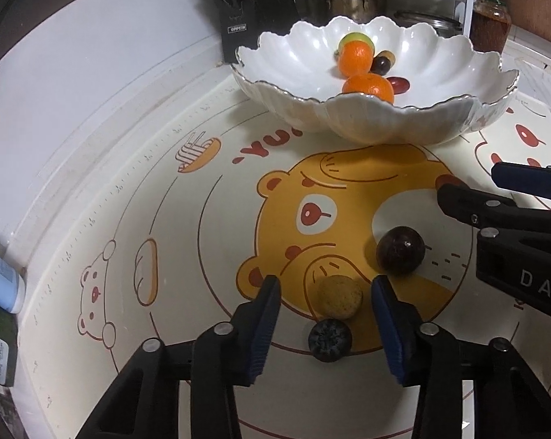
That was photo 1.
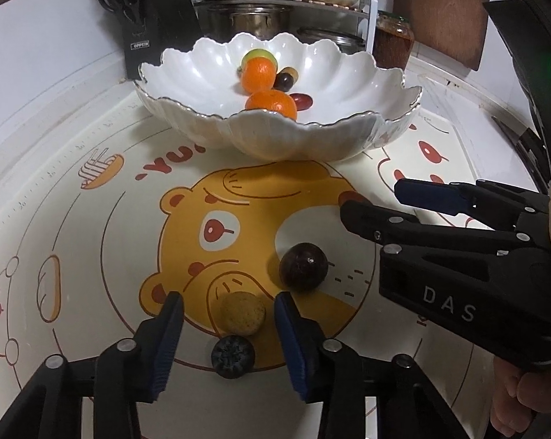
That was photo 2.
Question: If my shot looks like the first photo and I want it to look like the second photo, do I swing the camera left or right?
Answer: Right

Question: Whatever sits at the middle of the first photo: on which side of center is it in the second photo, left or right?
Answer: Left

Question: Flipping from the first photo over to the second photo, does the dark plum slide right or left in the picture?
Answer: Left

